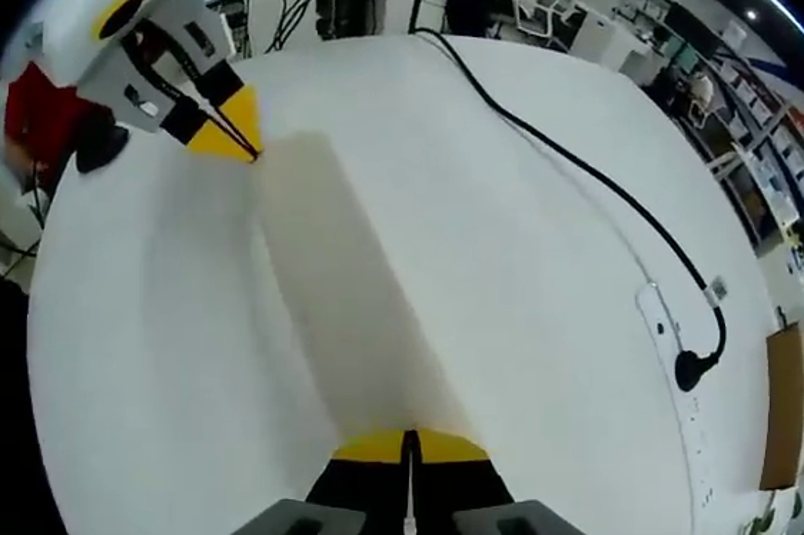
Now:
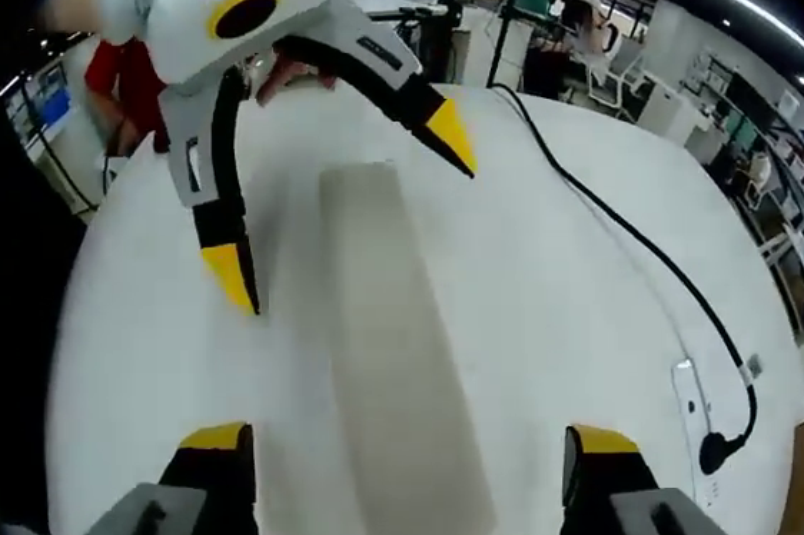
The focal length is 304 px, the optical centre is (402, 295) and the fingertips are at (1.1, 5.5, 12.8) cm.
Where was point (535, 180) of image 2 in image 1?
[472, 122]
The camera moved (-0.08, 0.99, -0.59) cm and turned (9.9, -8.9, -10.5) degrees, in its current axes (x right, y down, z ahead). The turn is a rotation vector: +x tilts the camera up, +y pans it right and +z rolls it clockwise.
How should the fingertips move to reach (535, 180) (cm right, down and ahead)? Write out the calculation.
In image 1: (472, 122)
Lens distortion: too large to triangulate
Depth by eye ≈ 25.8 cm
Right of the camera ≈ 12.8 cm
Down from the camera ≈ -11.1 cm
From the fingertips = (right, down, depth) − fingertips = (12.8, -11.1, 25.8) − (1.1, 5.5, 12.8) = (11.7, -16.6, 13.0) cm
Between the fingers? no
